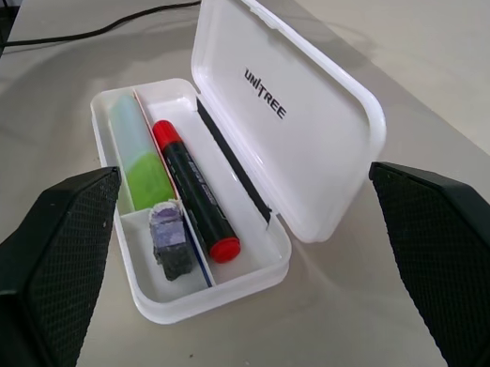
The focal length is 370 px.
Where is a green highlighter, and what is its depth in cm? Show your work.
Location: (147, 179)
Opposite edges: (119, 157), (154, 145)
Apparent size = sqrt((154 - 119)^2 + (157 - 145)^2) = 37 px
Real size: about 2.2 cm
Depth = focal length * real size / apparent size = 370 * 2.2 / 37 = 22.0 cm
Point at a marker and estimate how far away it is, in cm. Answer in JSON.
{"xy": [212, 226], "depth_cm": 18.5}
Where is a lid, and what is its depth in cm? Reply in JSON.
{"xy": [303, 128], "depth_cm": 17.0}
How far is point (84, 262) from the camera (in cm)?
7.3
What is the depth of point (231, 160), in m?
0.230
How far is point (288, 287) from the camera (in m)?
0.178
